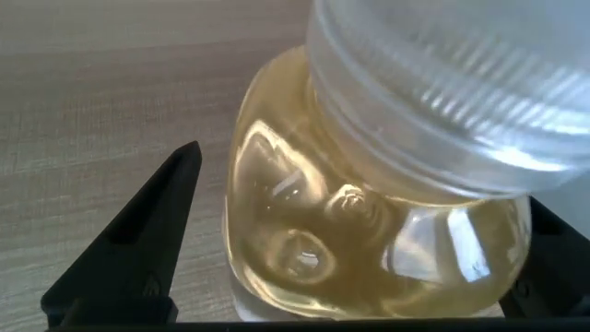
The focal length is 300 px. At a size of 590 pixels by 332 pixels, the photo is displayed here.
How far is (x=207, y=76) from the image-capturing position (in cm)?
25.3

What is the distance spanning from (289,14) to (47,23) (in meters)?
0.22

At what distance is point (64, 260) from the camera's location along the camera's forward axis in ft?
0.54

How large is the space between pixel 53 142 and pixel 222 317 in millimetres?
160

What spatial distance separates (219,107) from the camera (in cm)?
23.7

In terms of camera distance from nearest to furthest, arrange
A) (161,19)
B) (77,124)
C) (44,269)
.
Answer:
(44,269)
(77,124)
(161,19)

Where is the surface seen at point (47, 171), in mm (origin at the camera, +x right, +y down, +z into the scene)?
(-155, 4, 187)

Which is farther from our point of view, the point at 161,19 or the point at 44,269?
the point at 161,19

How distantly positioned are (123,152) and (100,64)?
92 millimetres

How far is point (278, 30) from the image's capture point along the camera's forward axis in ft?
0.99

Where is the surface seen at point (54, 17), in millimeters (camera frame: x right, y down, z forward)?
(-211, -130, 263)

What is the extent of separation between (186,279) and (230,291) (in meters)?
0.03

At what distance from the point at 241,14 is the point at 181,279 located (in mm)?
262

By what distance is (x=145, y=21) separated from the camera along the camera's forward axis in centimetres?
27.9

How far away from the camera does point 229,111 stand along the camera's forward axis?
0.24 meters

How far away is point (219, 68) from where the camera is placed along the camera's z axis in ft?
0.85

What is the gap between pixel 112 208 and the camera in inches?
7.16

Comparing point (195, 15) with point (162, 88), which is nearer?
point (162, 88)

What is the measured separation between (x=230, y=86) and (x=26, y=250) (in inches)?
6.72

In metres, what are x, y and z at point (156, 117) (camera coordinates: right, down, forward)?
(-0.102, -0.035, 0.222)

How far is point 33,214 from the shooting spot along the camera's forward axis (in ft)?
0.57

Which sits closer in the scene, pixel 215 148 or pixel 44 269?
pixel 44 269

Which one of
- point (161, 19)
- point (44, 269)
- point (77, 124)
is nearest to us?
point (44, 269)
